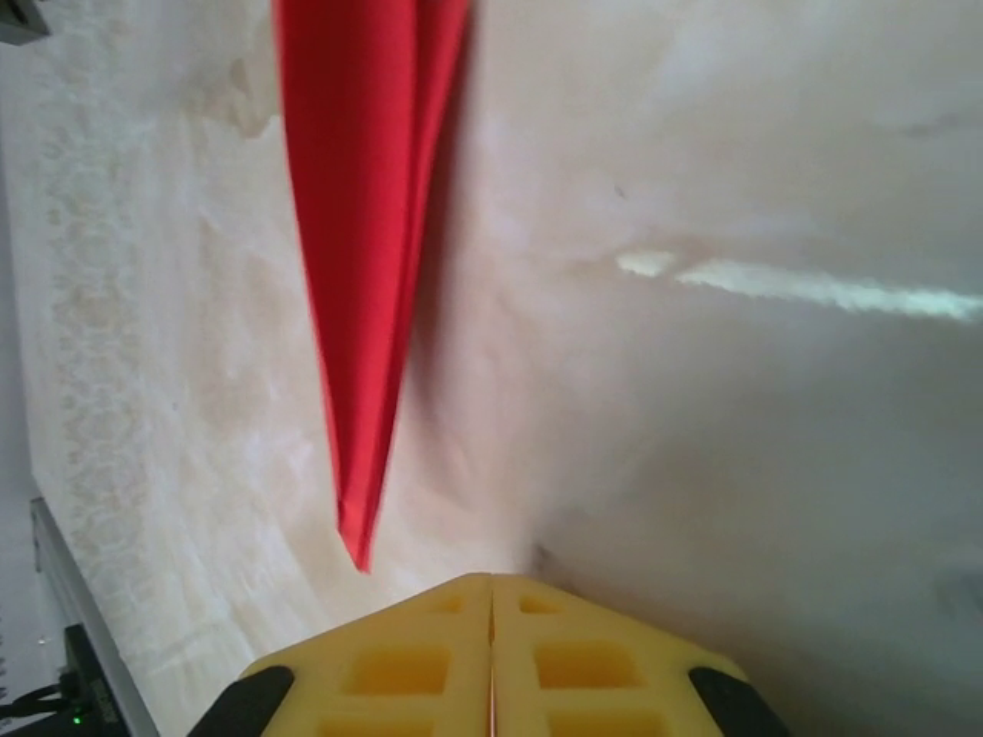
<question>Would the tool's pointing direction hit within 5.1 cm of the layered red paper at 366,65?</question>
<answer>no</answer>
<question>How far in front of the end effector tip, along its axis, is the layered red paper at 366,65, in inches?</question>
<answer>1.7 in</answer>
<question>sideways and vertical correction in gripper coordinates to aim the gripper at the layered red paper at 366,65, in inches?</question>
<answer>left: 0.8 in and up: 3.0 in</answer>
